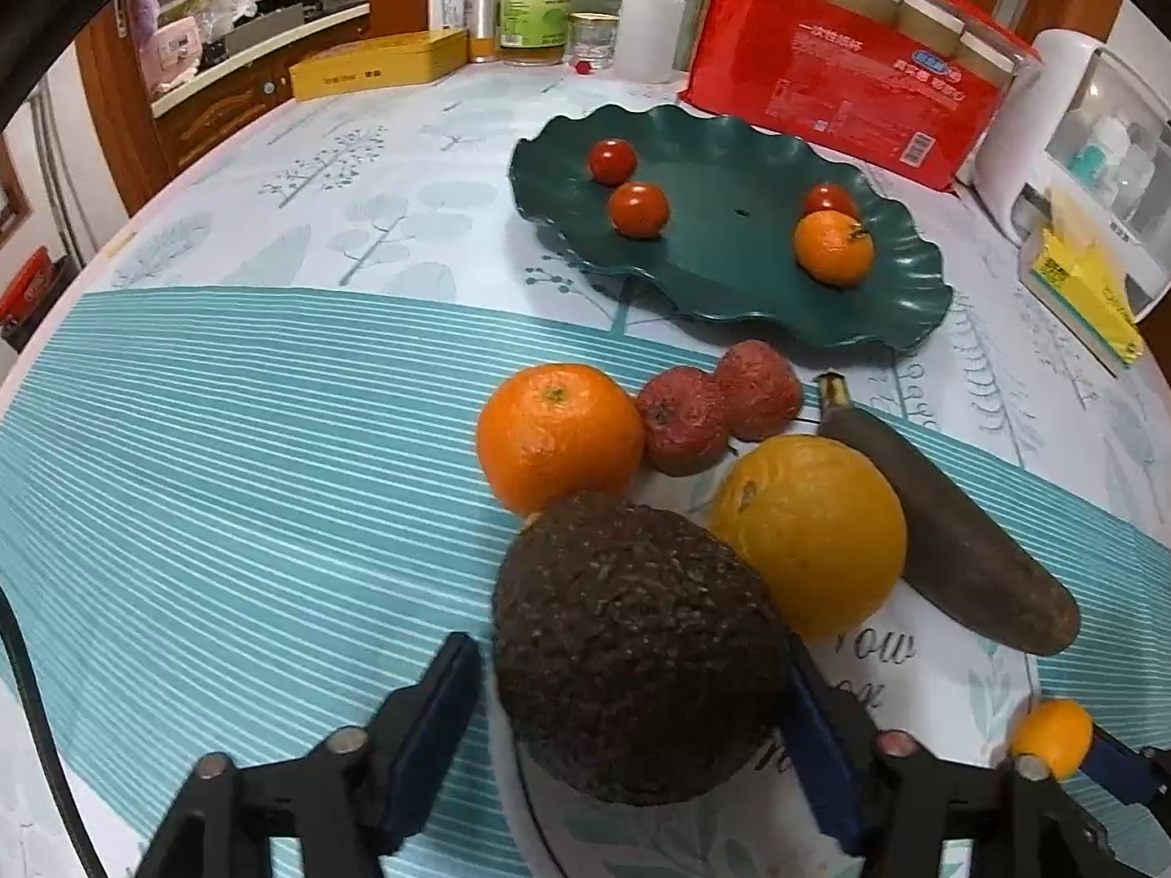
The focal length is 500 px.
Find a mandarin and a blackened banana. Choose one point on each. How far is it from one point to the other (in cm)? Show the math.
Mandarin: at (556, 433), depth ≈ 12.1 cm
Blackened banana: at (954, 548), depth ≈ 12.9 cm
Gap in the image plane ≈ 12.2 cm
Depth gap = 12.9 - 12.1 = 0.8 cm
Straight-line distance = sqrt(gap in the image plane^2 + depth gap^2) = sqrt(12.2^2 + 0.8^2) = 12.2 cm
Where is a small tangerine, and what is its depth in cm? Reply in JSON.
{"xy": [833, 248], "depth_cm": 19.1}
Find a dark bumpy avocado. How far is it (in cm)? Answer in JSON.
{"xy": [638, 655], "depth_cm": 7.7}
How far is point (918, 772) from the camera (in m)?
0.06
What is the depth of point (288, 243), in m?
0.20
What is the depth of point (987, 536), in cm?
13.0
